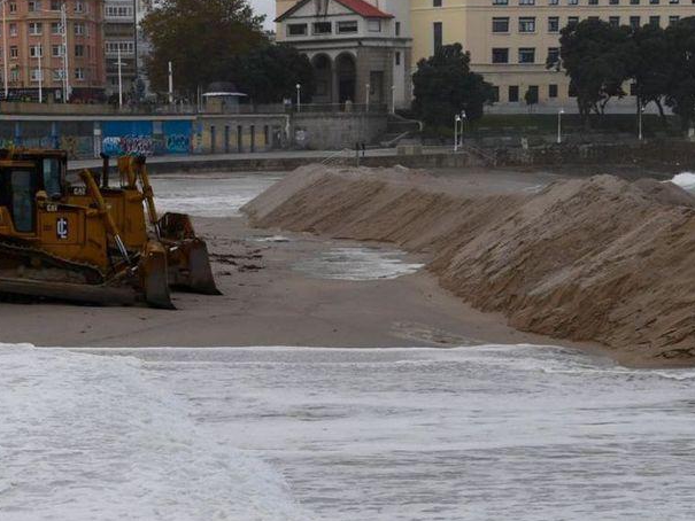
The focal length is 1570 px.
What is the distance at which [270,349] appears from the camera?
18.6 meters

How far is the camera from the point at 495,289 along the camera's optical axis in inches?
934

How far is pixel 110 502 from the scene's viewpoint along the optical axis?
35.5 feet

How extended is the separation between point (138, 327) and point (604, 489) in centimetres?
958

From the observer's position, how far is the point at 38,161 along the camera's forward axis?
21.8 metres

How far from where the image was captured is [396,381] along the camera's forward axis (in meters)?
16.4

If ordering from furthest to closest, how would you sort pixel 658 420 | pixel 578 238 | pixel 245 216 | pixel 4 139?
pixel 4 139
pixel 245 216
pixel 578 238
pixel 658 420

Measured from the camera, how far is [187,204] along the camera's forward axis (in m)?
55.2

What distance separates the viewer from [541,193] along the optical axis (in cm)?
3058

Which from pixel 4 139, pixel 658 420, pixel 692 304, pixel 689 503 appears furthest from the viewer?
pixel 4 139

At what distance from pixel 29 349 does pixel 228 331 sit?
9.41ft

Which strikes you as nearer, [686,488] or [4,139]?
[686,488]

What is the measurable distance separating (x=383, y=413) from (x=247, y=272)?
14.6m

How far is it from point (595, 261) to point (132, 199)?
6.70 meters

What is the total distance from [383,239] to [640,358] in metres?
20.0

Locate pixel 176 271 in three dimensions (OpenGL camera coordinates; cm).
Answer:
(-262, -17, -2401)

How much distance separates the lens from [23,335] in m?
19.0

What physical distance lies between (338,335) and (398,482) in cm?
800

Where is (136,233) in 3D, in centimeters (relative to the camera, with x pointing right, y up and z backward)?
(-310, 40, -2295)

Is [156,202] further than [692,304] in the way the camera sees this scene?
Yes

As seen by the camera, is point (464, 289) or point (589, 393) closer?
point (589, 393)

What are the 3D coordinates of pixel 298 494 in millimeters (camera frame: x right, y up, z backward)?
(-357, -1692, -11330)

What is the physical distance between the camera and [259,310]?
22197mm
